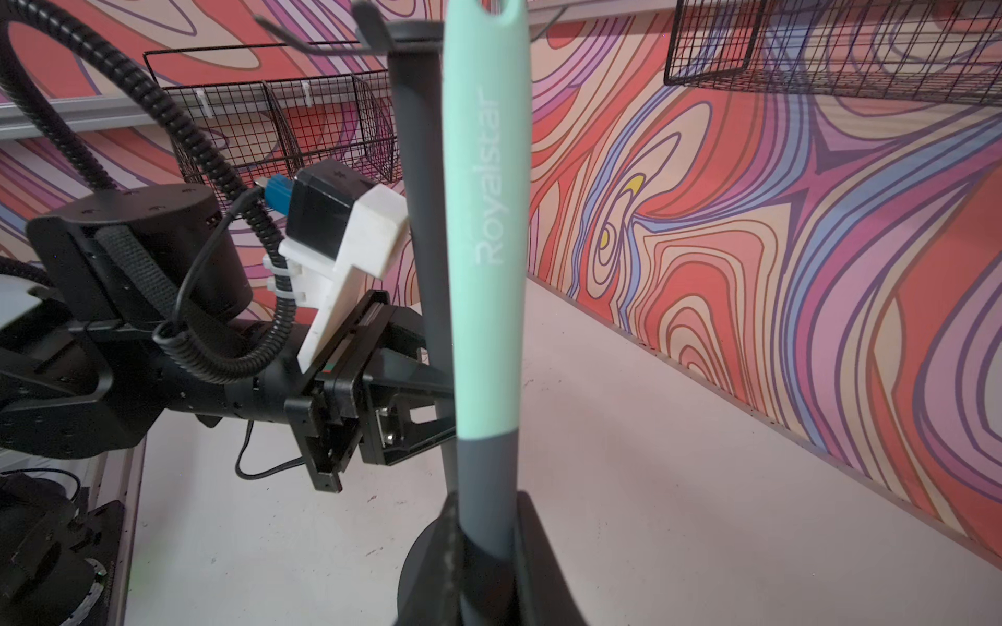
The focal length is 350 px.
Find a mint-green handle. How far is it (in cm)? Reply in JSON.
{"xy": [478, 220], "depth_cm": 5.1}
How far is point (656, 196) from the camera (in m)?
0.554
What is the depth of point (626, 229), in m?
0.613
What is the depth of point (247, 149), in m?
0.509
